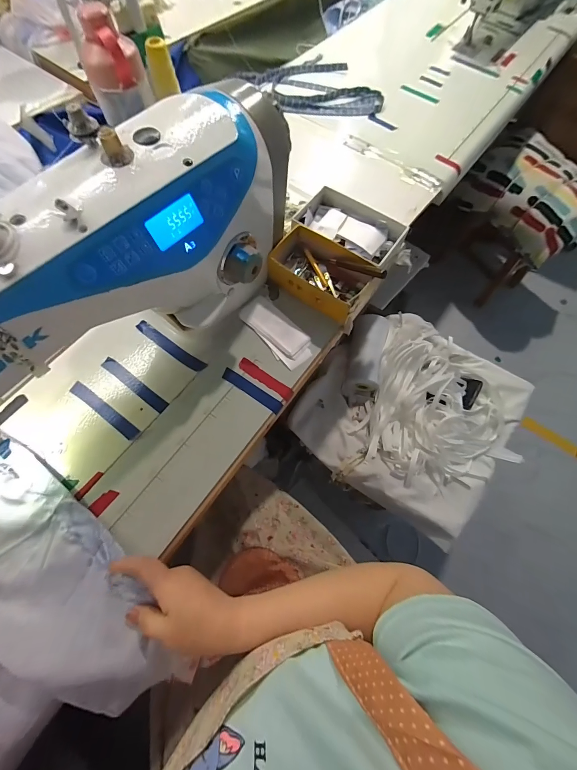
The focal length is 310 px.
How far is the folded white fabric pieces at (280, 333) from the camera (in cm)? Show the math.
Opposite edges: (249, 302), (306, 360)
Real size ≈ 12.1 cm
Size in pixels = √((306 - 249)² + (360 - 302)²) = 81 px
Distance from the camera = focal length × real size / size in pixels = 310 × 12.1 / 81 = 46.3 cm
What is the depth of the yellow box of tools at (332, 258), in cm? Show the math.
Opposite edges: (276, 245), (366, 303)
Real size ≈ 16.1 cm
Size in pixels = √((366 - 276)² + (303 - 245)²) = 107 px
Distance from the camera = focal length × real size / size in pixels = 310 × 16.1 / 107 = 46.6 cm
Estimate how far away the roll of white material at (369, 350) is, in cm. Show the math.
Opposite edges: (368, 313), (351, 396)
Real size ≈ 19.0 cm
Size in pixels = √((368 - 351)² + (396 - 313)²) = 85 px
Distance from the camera = focal length × real size / size in pixels = 310 × 19.0 / 85 = 69.3 cm
